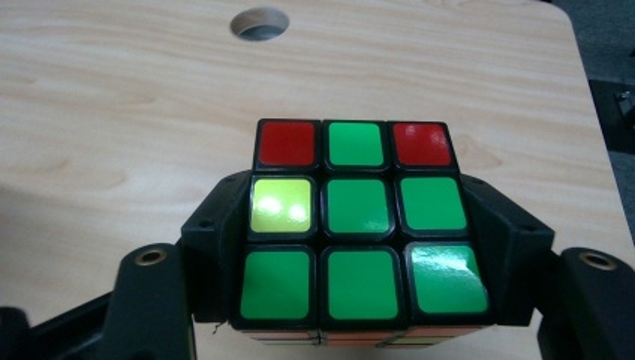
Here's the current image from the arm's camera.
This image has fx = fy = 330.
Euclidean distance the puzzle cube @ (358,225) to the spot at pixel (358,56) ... 19.8 cm
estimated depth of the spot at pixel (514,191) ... 17.9 cm
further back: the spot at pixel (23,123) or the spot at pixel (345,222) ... the spot at pixel (23,123)
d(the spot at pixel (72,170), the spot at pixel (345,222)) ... 19.3 cm
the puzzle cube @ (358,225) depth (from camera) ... 8.1 cm
